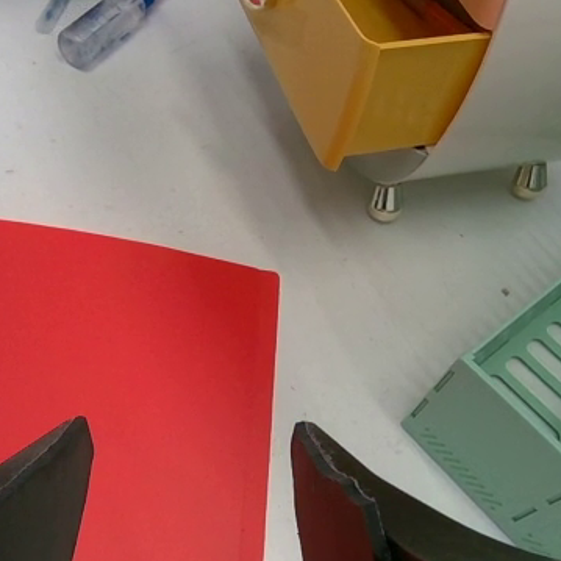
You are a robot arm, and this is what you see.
(1) To centre the red folder in the shot, which way should the camera pan, right or left?
Solution: left
(2) After mirroring the image top-to-bottom, is the red folder on the left or right side?
Solution: left
